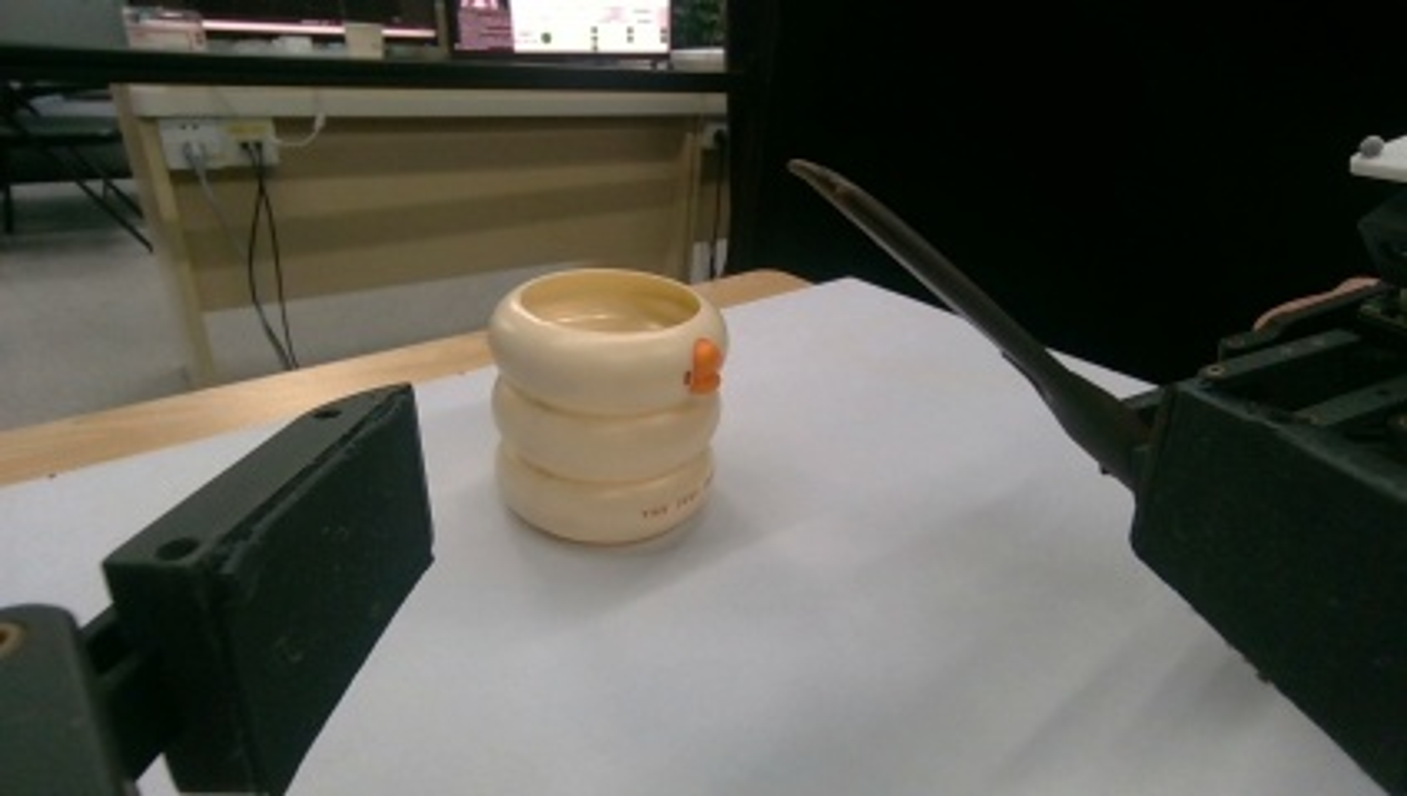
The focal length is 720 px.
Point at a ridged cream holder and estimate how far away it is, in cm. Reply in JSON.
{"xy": [608, 339], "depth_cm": 27.7}
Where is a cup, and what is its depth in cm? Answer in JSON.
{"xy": [363, 34], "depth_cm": 147.0}
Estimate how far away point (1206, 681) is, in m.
0.278
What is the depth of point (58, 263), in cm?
242.2
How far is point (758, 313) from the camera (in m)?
0.591
